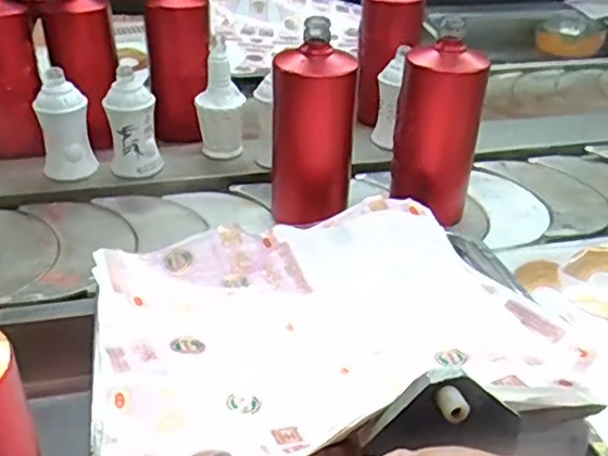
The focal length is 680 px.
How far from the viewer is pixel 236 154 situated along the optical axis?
0.835 metres

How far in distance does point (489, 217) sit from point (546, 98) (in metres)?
0.402

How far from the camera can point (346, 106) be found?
0.656 meters

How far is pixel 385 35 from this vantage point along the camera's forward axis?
0.900 m

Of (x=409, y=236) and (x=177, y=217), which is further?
(x=177, y=217)

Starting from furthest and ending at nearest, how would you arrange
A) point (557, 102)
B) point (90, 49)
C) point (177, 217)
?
point (557, 102) > point (90, 49) > point (177, 217)

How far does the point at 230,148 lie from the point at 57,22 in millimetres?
265

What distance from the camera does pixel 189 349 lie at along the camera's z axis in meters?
0.510

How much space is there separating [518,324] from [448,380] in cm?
18.4

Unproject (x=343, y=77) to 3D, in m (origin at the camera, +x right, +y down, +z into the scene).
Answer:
(0.037, -0.141, 0.635)

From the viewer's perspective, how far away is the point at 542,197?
0.806 meters

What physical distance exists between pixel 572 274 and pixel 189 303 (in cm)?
37.2

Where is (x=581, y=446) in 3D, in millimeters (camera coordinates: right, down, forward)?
(188, 148, 459)

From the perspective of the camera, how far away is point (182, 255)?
1.962 feet

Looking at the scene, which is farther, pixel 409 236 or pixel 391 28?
pixel 391 28

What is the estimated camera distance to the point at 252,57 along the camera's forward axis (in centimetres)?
114.5

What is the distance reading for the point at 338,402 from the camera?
479 millimetres

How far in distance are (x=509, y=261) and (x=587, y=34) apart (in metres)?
1.115

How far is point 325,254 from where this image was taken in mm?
623

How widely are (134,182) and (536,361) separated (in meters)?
0.486

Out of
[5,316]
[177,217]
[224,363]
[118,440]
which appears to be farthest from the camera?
[177,217]

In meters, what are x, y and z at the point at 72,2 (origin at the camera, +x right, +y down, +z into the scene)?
(-0.280, -0.272, 0.816)

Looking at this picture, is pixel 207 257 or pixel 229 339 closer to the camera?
pixel 229 339
